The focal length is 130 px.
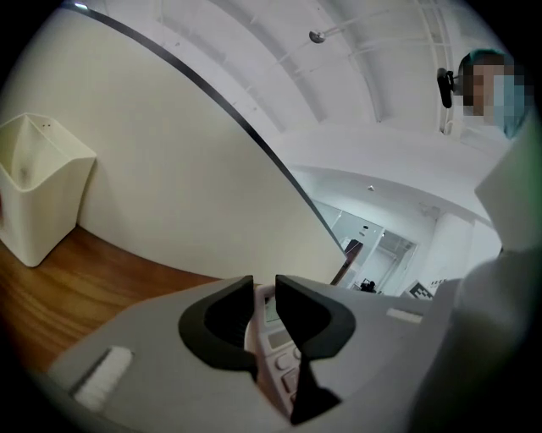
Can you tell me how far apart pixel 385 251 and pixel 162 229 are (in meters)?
4.671

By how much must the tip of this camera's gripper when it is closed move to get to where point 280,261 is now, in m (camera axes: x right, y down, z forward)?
(0.020, 0.077, 0.229)

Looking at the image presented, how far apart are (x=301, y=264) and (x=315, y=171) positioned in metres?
2.320

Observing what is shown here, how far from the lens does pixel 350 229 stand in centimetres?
313.1

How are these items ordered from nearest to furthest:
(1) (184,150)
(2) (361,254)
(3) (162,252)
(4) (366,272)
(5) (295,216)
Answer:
(1) (184,150), (3) (162,252), (5) (295,216), (2) (361,254), (4) (366,272)

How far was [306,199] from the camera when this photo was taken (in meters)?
0.300

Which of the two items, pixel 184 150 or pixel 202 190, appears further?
pixel 202 190

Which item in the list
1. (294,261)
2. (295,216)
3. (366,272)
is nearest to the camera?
(295,216)

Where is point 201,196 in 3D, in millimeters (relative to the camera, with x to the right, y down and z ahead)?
(-99, -26, 171)

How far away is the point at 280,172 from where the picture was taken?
229mm

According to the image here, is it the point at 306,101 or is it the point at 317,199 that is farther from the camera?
the point at 317,199

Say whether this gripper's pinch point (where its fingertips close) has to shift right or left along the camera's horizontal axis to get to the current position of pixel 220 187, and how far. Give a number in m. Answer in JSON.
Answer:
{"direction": "left", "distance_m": 0.082}

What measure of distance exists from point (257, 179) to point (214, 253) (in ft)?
0.501

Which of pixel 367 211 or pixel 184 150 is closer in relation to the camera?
pixel 184 150

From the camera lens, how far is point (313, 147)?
245.6 centimetres

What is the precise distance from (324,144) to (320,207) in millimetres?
2183

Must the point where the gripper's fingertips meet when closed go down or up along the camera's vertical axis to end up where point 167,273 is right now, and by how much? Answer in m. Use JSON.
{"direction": "down", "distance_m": 0.044}

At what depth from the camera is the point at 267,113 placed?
3187 mm

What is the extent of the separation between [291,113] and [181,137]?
151.63 inches

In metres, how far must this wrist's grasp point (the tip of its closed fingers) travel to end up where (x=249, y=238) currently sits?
0.146

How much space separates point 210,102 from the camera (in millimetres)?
126

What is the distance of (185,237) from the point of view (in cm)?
17.7

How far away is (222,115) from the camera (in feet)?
0.463

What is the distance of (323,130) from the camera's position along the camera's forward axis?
2470 mm

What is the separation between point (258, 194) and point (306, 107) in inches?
140.26

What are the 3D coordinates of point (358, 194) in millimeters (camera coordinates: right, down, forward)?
(2422, -540, 3081)

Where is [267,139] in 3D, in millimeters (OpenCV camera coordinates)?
(-107, -2526, 3897)
